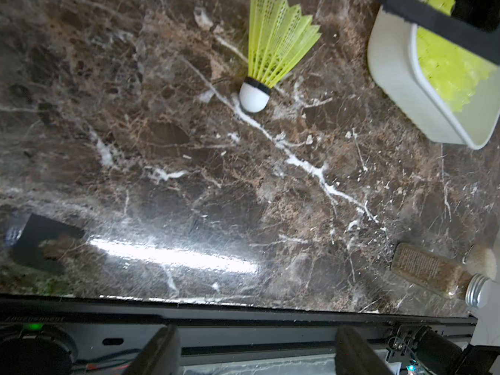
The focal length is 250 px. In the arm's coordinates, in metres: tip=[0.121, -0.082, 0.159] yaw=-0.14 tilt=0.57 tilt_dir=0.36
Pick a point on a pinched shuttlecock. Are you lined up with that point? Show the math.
Pinched shuttlecock: at (283, 32)
Spot straight below the gripper: (171, 224)
Error right in the picture ≈ 0.096 m
Error up in the picture ≈ 0.154 m
Picture right, in the arm's axes = (cos(yaw), sin(yaw)) = (cos(-0.14), sin(-0.14)) = (0.990, -0.140)
Picture up, in the arm's axes = (-sin(yaw), cos(yaw)) = (0.140, 0.990)
Move = error right * picture right + error up * picture up = 0.096 * (0.990, -0.140) + 0.154 * (0.140, 0.990) = (0.117, 0.139) m
New position = tip + move = (0.121, -0.082) + (0.117, 0.139) = (0.238, 0.057) m
Length of the move = sqrt(0.117^2 + 0.139^2) = 0.182 m
Lined up (within 0.02 m)? 0.182 >= 0.02, so no
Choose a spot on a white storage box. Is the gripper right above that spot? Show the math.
White storage box: at (392, 37)
Spot straight below the gripper: (171, 224)
Error right in the picture ≈ 0.227 m
Error up in the picture ≈ 0.169 m
Picture right, in the arm's axes = (cos(yaw), sin(yaw)) = (cos(-0.14), sin(-0.14)) = (0.990, -0.140)
Picture up, in the arm's axes = (-sin(yaw), cos(yaw)) = (0.140, 0.990)
Move = error right * picture right + error up * picture up = 0.227 * (0.990, -0.140) + 0.169 * (0.140, 0.990) = (0.248, 0.136) m
New position = tip + move = (0.121, -0.082) + (0.248, 0.136) = (0.369, 0.054) m
Length of the move = sqrt(0.248^2 + 0.136^2) = 0.283 m
Lined up (within 0.02 m)? 0.283 >= 0.02, so no
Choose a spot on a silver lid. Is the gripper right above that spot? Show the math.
Silver lid: at (479, 286)
Spot straight below the gripper: (171, 224)
Error right in the picture ≈ 0.356 m
Error up in the picture ≈ -0.103 m
Picture right, in the arm's axes = (cos(yaw), sin(yaw)) = (cos(-0.14), sin(-0.14)) = (0.990, -0.140)
Picture up, in the arm's axes = (-sin(yaw), cos(yaw)) = (0.140, 0.990)
Move = error right * picture right + error up * picture up = 0.356 * (0.990, -0.140) + (-0.103) * (0.140, 0.990) = (0.338, -0.152) m
New position = tip + move = (0.121, -0.082) + (0.338, -0.152) = (0.459, -0.234) m
Length of the move = sqrt(0.338^2 + (-0.152)^2) = 0.371 m
Lined up (within 0.02 m)? 0.371 >= 0.02, so no
